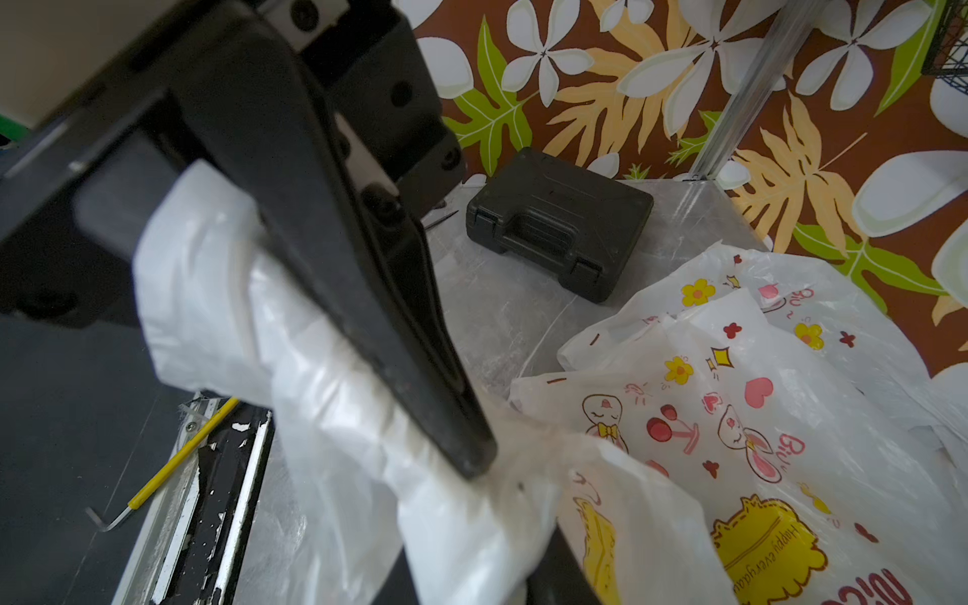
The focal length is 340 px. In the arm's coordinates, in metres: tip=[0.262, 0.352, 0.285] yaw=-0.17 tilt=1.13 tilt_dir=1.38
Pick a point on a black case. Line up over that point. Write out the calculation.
Black case: at (560, 226)
Going straight down, the gripper lands at: (466, 559)
Error right in the picture ≈ 0.115 m
Error up in the picture ≈ 0.351 m
Picture right, in the arm's axes = (cos(yaw), sin(yaw)) = (cos(-0.17), sin(-0.17)) = (0.986, -0.169)
Picture up, in the arm's axes = (-sin(yaw), cos(yaw)) = (0.169, 0.986)
Move = error right × picture right + error up × picture up = 0.115 × (0.986, -0.169) + 0.351 × (0.169, 0.986) = (0.173, 0.327) m
New position = tip + move = (0.262, 0.352) + (0.173, 0.327) = (0.435, 0.679) m
Distance to move = √(0.173² + 0.327²) = 0.370 m
Lined up before the move (within 0.02 m)? 0.370 ≥ 0.02, so no
